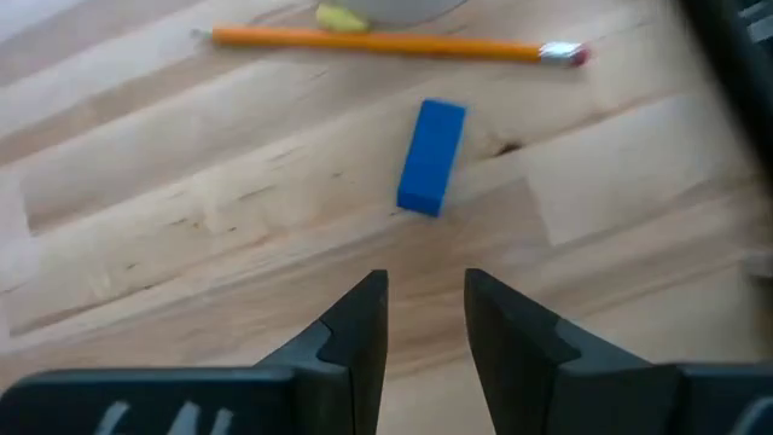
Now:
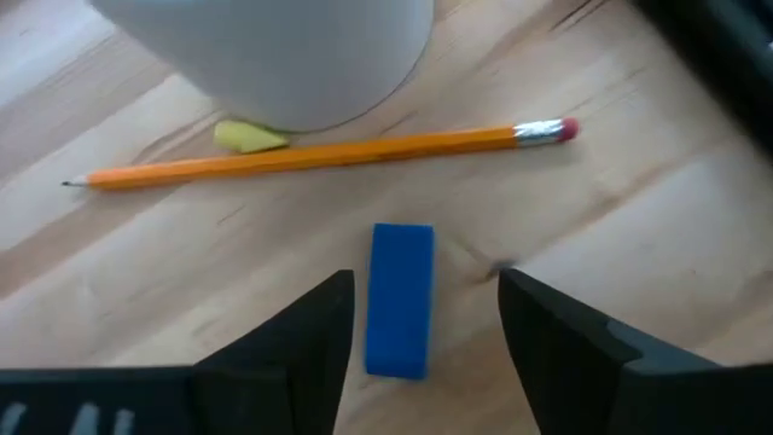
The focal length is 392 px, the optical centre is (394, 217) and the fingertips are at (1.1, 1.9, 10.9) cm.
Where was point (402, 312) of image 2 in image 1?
[432, 163]
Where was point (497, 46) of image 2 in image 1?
out of view
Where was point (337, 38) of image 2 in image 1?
out of view
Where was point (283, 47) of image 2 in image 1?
out of view
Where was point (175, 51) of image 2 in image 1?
out of view
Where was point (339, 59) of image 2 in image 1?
out of view
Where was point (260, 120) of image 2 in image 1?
[351, 8]
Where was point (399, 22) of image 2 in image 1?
out of view
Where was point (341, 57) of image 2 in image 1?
out of view
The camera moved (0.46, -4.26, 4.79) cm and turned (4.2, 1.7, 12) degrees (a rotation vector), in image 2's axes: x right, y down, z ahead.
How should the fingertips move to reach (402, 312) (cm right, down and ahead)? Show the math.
Match in image 1: (432, 163)
Lens distortion: small
Corrected for the turn = (432, 163) rotated by (-4.2, -1.7, -12) degrees = (411, 186)
Parallax in y = 186 - 312 = -126 px
Pixels from centre = 186 - 217 = -31 px
Depth = (focal length * move down - pixels from centre * move ahead) / parallax = (392 * (-4.26) - (-31) * 4.79) / (-126) = (-1669.92 - (-148.49)) / (-126) = -1521.43 / (-126) = 12.1 cm
Right of the camera = (x - centre x) * depth / focal length = (402 - 394) * 12.1 / 392 = 0.2 cm
Down from the camera = (y - centre y) * depth / focal length = (312 - 217) * 12.1 / 392 = 2.9 cm
Offset = (right, down, depth) - fingertips = (0.2, 2.9, 12.1) - (1.1, 1.9, 10.9) = (-0.9, 1.0, 1.2) cm
Between the fingers? maybe
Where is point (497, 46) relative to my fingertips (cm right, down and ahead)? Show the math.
Match in image 1: out of view, so can't triangulate
Estimated depth ~ 13.2 cm
Right of the camera = (x - centre x) * depth / focal length = (497 - 394) * 13.2 / 392 = 3.5 cm
Down from the camera = (y - centre y) * depth / focal length = (46 - 217) * 13.2 / 392 = -5.8 cm
Offset = (right, down, depth) - fingertips = (3.5, -5.8, 13.2) - (1.1, 1.9, 10.9) = (2.4, -7.7, 2.3) cm
Between the fingers? no
